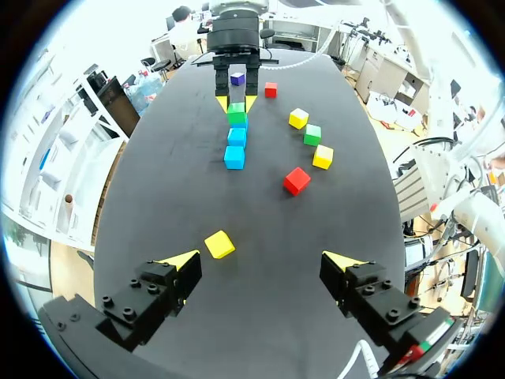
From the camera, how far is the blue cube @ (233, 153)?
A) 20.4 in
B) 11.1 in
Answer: B
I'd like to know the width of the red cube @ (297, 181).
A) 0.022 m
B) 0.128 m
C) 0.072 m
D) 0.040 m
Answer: D
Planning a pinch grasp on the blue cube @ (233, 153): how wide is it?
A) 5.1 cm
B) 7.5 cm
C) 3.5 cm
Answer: C
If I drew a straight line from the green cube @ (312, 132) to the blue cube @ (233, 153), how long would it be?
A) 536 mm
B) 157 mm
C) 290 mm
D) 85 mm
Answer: B
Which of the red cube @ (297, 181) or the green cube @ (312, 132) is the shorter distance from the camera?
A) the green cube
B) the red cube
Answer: B
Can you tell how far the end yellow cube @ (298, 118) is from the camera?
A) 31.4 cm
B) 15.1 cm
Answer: A
